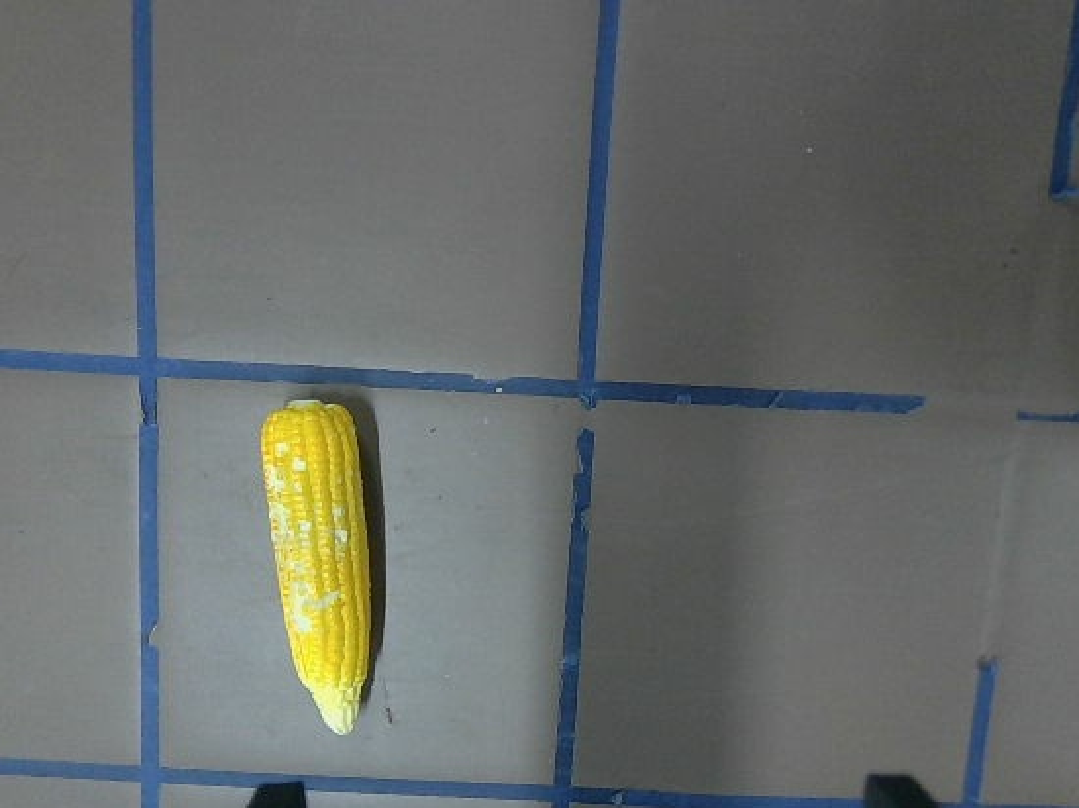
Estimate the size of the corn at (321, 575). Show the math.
Physical size ≈ 18.7 cm
Endpoints: (304, 401), (338, 734)
Size in pixels = √((338 - 304)² + (734 - 401)²) = 335 px
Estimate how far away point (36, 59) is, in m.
0.468
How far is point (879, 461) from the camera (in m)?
0.499
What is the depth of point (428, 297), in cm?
48.6
